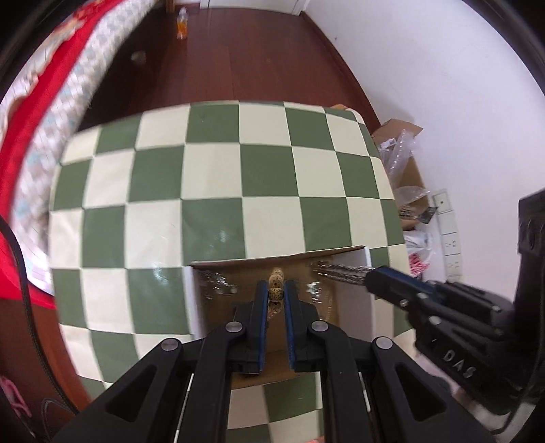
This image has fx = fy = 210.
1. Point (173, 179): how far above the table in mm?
Point (173, 179) is 0 mm above the table.
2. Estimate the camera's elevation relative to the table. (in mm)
The camera is 244 mm above the table.
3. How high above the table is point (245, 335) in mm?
Measured up from the table, point (245, 335) is at 160 mm.
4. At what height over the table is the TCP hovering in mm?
To bring its tips level with the table, the hand must descend 114 mm.
